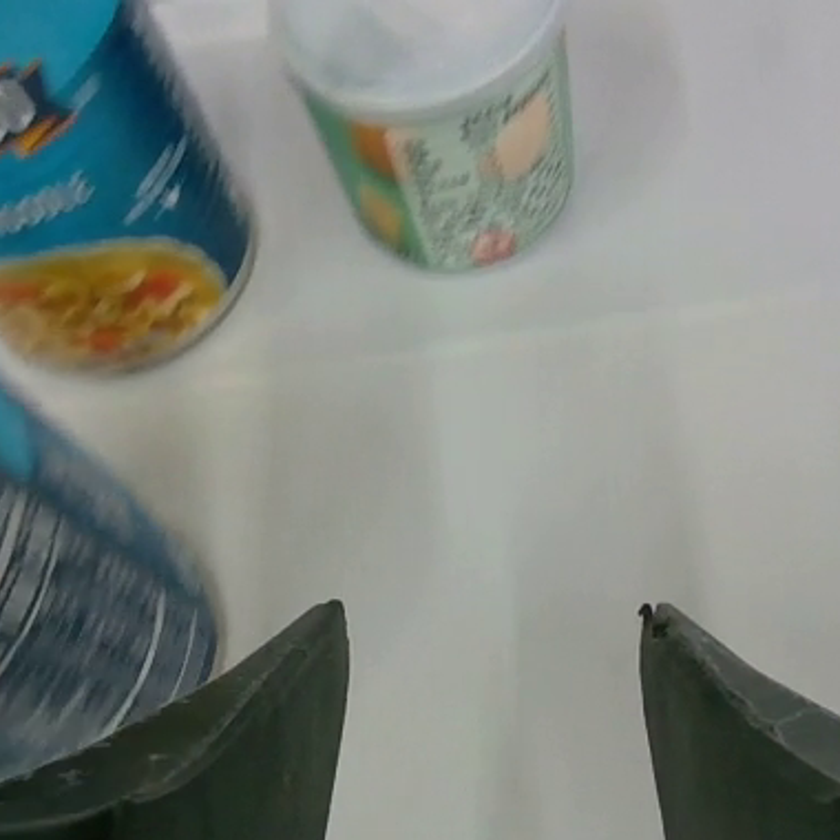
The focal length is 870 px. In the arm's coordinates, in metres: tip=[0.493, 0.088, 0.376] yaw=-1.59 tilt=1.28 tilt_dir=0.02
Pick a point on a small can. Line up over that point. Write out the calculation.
Small can: pixel (27, 142)
Where the gripper would land: (523, 695)
Offset right in the picture ≈ -0.091 m
Offset up in the picture ≈ 0.098 m
Picture right, in the arm's axes = (cos(yaw), sin(yaw)) = (cos(-1.59), sin(-1.59)) = (-0.019, -1.000)
Picture up, in the arm's axes = (-sin(yaw), cos(yaw)) = (1.000, -0.019)
Move = offset right × picture right + offset up × picture up = -0.091 × (-0.019, -1.000) + 0.098 × (1.000, -0.019) = (0.100, 0.089) m
New position = tip + move = (0.493, 0.088) + (0.100, 0.089) = (0.593, 0.177) m
Distance to move = √(0.100² + 0.089²) = 0.134 m
Lined up before the move (within 0.02 m)? 0.134 ≥ 0.02, so no
